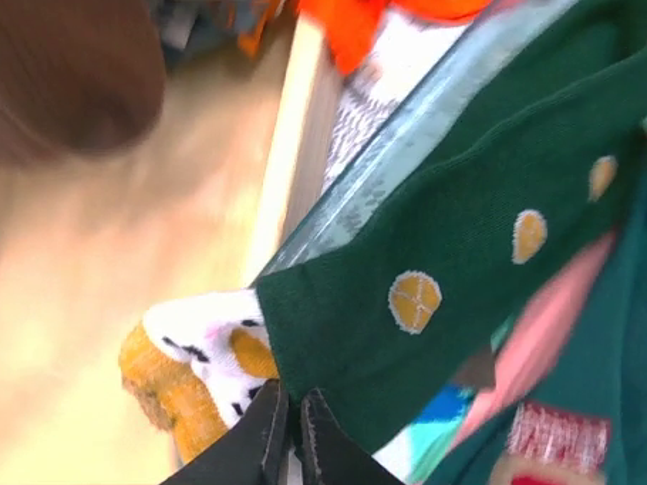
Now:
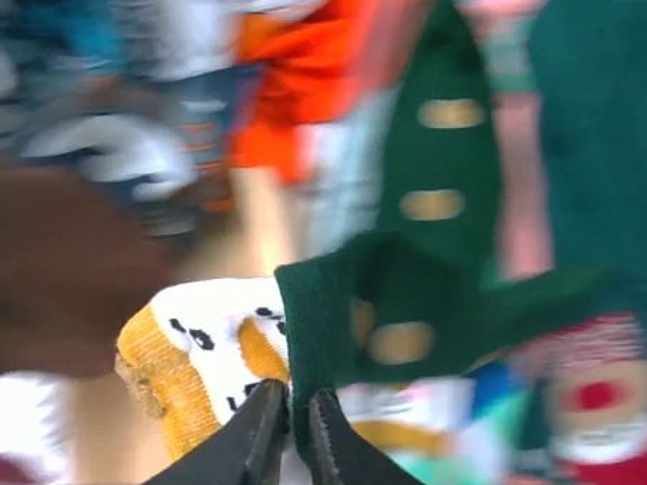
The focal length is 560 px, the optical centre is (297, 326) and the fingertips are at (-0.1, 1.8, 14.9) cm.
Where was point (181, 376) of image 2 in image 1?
[185, 386]
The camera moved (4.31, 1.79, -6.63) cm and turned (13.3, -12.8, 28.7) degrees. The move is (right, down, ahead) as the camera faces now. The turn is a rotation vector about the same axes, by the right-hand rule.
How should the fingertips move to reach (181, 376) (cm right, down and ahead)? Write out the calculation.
In image 1: (185, 386)
Lens distortion: small
Corrected for the turn = (185, 386) rotated by (-13.3, 12.8, -28.7) degrees = (382, 535)
Parallax in x = 382 - 181 = 201 px
Pixels from centre = 382 - 297 = 85 px
Depth = (focal length × move right - pixels from centre × move ahead) / parallax = (560 × 4.31 - 85 × (-6.63)) / 201 = (2413.6 - (-563.55)) / 201 = 2977.15 / 201 = 14.8 cm
Right of the camera = (x - centre x) × depth / focal length = (181 - 297) × 14.8 / 560 = -3.1 cm
Down from the camera = (y - centre y) × depth / focal length = (376 - 326) × 14.8 / 560 = 1.3 cm
From the fingertips = (right, down, depth) - fingertips = (-3.1, 1.3, 14.8) - (-0.1, 1.8, 14.9) = (-3.0, -0.5, -0.1) cm
Between the fingers? maybe
